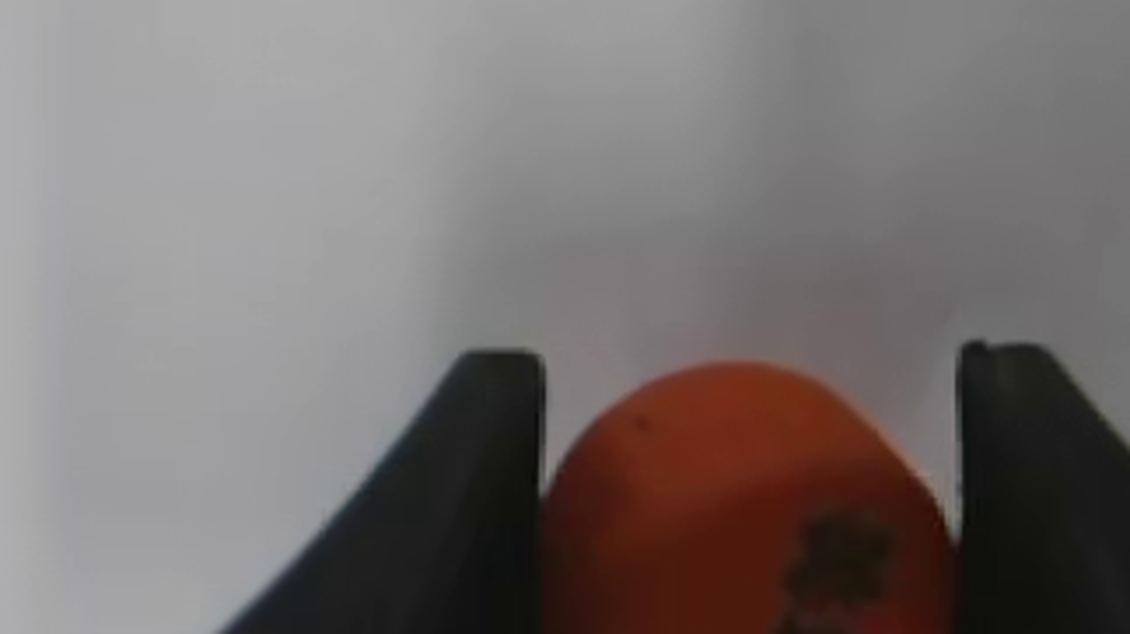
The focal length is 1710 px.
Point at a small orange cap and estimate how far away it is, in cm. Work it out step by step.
Position in the image: (739, 597)
Endpoints: (544, 604), (949, 604)
Size in the image = 949 − 544 = 405 px
Actual size ≈ 2.5 cm
Distance from the camera = focal length × actual size ÷ size in the image = 1710 × 2.5 ÷ 405 = 10.6 cm
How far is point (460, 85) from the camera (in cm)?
12.8
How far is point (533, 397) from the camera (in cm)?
10.8
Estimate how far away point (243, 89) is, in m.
0.129
